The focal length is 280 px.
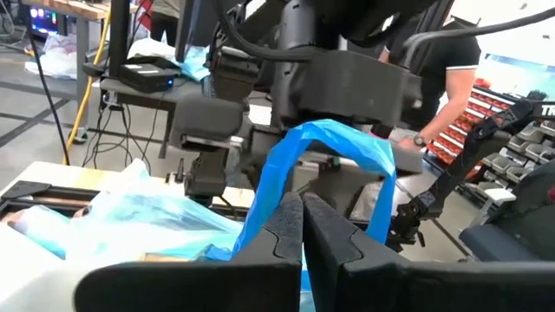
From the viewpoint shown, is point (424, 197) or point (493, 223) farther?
point (493, 223)

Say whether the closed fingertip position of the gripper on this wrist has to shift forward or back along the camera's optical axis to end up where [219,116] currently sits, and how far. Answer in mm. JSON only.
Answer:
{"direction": "forward", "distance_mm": 60}

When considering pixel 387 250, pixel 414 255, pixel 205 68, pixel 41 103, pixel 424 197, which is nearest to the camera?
pixel 387 250

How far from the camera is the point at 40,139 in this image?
227.9 centimetres

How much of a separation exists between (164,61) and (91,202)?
0.66 meters

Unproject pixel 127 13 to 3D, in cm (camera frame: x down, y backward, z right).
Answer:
(-44.2, -84.4, -46.0)

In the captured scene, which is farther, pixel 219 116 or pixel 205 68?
pixel 205 68

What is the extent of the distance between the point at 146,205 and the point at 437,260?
2294 millimetres

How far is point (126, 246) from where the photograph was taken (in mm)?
532

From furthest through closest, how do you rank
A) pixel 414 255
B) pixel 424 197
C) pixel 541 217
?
pixel 414 255, pixel 541 217, pixel 424 197

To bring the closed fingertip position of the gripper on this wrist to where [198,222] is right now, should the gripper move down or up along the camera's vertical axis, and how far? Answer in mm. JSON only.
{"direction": "down", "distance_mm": 122}

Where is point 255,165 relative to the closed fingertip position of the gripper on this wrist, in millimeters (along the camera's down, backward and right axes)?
(-15, -77, -26)

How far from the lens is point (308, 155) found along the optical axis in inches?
7.83

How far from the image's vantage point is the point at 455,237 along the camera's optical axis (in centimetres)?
256.8

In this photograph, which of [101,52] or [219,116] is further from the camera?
[101,52]

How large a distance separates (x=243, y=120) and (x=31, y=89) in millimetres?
2818

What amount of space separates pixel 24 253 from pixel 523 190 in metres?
2.46

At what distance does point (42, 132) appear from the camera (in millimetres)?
2366

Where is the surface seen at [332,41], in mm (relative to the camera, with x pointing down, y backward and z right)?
(-90, -213, 40)

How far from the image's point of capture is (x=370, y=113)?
0.483 ft

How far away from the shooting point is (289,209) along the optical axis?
0.291ft

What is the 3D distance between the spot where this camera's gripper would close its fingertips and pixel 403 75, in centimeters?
9.6

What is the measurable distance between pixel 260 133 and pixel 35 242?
53.2 cm

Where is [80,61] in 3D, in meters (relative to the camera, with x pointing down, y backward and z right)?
(-0.753, -2.135, -1.532)

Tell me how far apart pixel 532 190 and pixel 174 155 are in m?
2.60

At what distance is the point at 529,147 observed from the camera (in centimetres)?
291.8

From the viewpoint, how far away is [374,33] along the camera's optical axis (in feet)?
0.64
